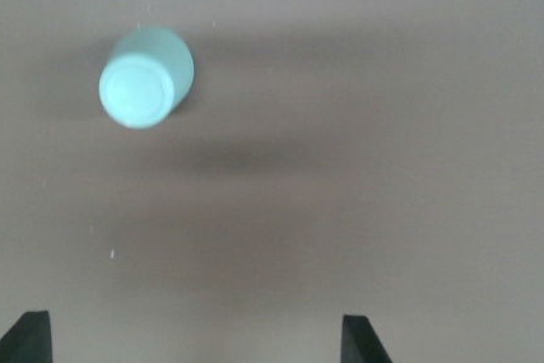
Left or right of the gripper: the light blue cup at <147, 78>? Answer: Left for the light blue cup at <147, 78>.
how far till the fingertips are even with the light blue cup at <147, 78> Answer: Still 0.210 metres.
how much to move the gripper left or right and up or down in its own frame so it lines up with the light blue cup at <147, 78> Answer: Move 0.051 metres to the left and 0.087 metres up.
